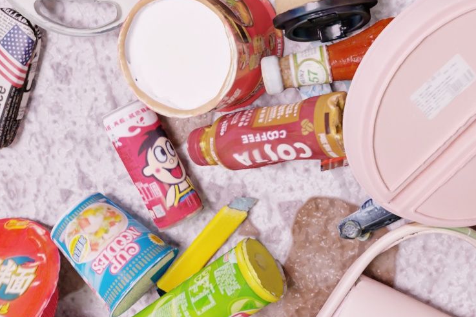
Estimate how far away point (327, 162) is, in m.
0.56
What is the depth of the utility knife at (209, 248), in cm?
64.4
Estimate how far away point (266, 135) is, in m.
0.53
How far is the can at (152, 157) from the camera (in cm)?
61.3
